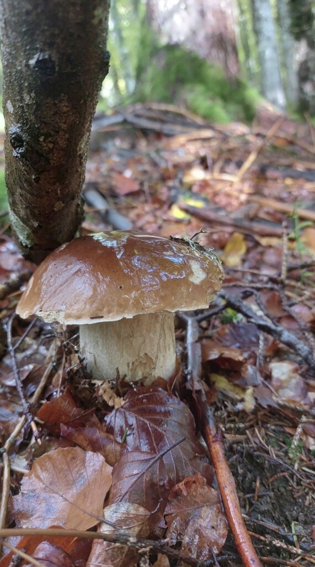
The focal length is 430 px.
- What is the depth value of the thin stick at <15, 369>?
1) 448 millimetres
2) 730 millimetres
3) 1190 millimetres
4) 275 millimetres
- 4)
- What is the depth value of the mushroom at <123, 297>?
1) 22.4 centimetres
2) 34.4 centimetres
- 1)
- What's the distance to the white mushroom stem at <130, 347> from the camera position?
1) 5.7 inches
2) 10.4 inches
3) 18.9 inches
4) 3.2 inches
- 2)
